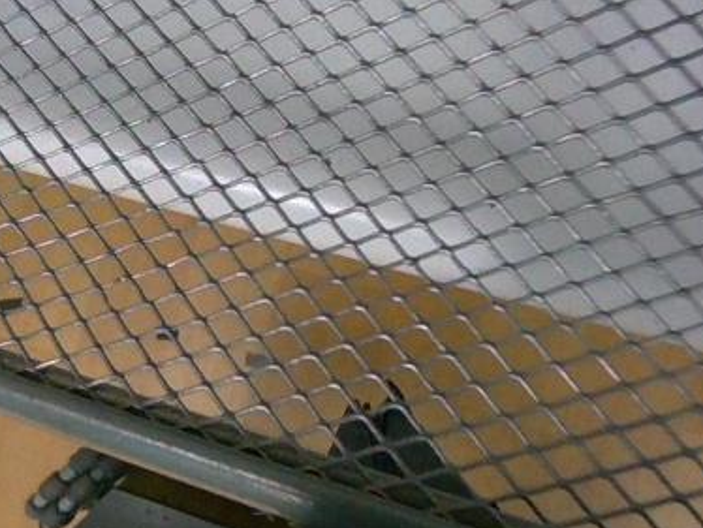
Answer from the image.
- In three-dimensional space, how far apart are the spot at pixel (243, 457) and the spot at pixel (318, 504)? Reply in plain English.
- roughly 1 centimeter
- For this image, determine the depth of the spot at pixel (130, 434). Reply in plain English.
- Around 8 centimeters.
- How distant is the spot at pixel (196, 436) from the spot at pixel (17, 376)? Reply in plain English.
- Just about 2 centimeters.
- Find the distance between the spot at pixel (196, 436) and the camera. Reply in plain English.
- Maybe 8 centimeters.
